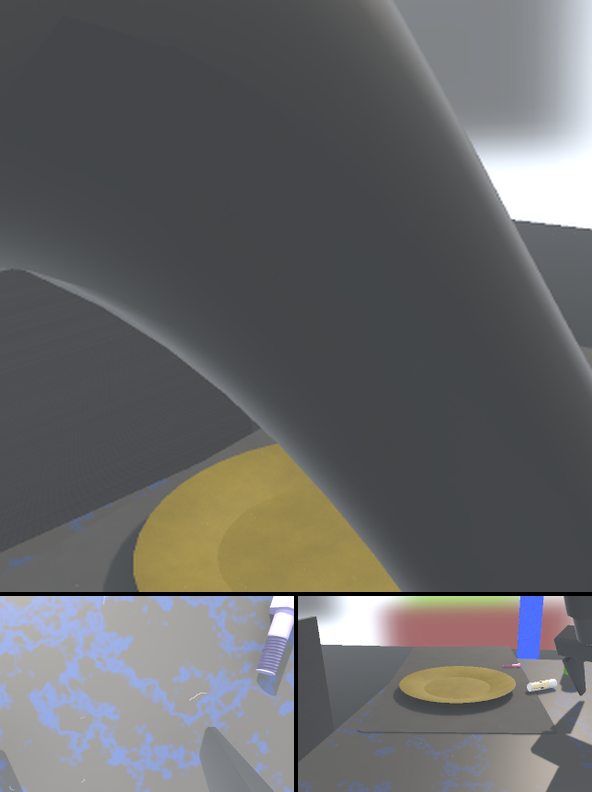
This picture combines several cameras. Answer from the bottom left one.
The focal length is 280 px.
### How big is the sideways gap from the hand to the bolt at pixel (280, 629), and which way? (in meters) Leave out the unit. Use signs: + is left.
-0.079

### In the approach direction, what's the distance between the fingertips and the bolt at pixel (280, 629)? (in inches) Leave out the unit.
0.9

